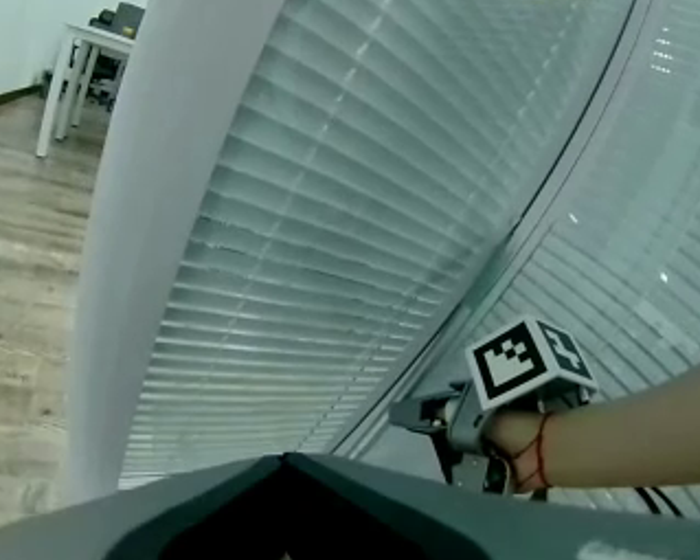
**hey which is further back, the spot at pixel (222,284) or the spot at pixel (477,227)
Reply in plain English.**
It would be the spot at pixel (477,227).

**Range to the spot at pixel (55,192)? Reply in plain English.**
I'd say 113.8cm.

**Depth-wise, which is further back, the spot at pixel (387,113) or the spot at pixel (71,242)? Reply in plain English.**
The spot at pixel (71,242).

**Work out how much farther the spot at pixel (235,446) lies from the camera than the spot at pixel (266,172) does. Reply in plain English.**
19.5cm behind.

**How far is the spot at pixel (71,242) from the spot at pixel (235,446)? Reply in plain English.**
~103.8cm

